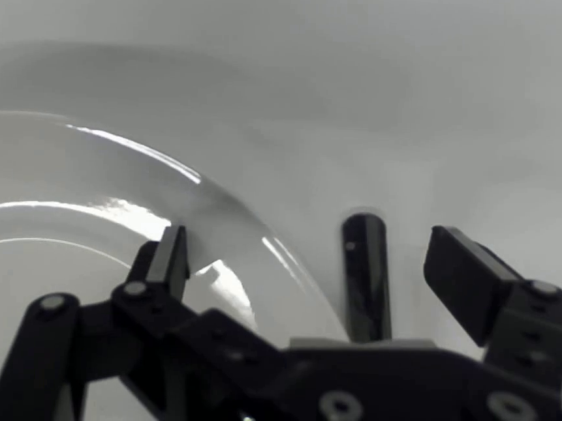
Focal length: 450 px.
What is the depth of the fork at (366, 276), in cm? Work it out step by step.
Physical size ≈ 1.6 cm
Edge pixels: (343, 278), (387, 276)
Apparent size = √((387 − 343)² + (278 − 276)²) = 44 px
Depth = focal length × physical size ÷ apparent size = 450 × 1.6 ÷ 44 = 16.4 cm
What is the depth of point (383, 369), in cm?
8.1
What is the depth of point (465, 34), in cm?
15.9
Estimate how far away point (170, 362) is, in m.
0.095
